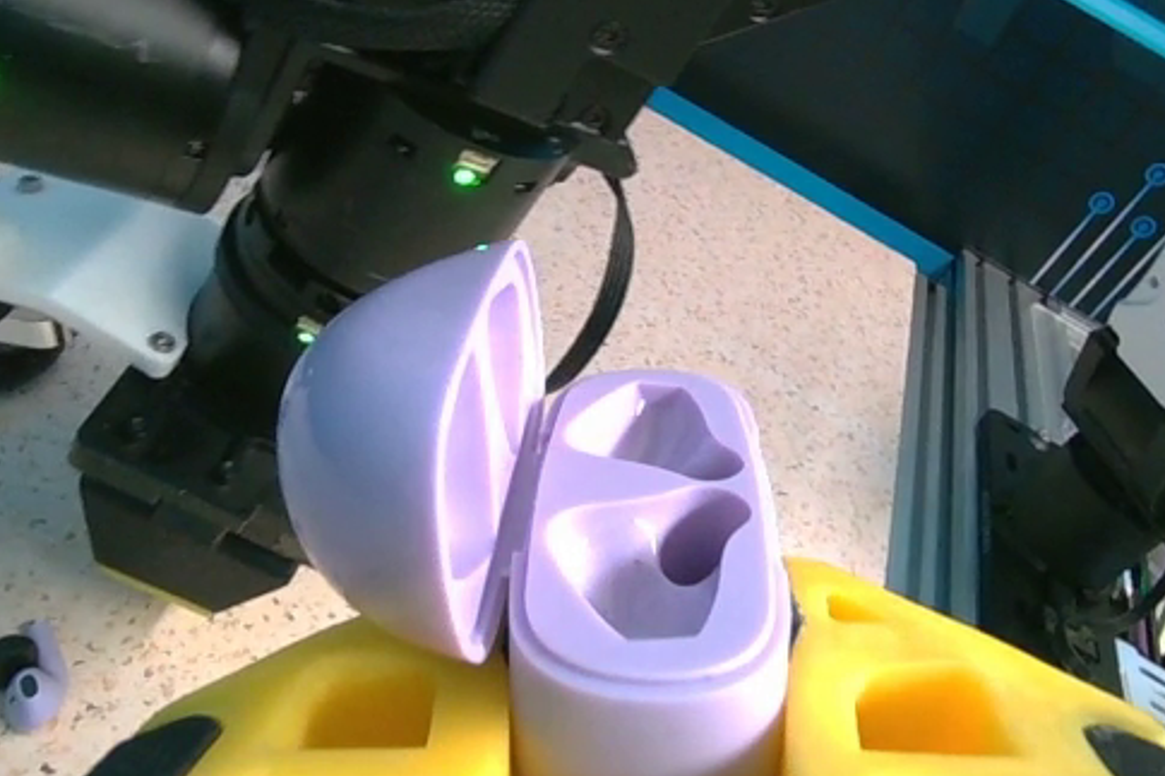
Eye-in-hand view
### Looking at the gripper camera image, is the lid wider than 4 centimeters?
no

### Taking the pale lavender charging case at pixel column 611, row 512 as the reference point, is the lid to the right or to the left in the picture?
left

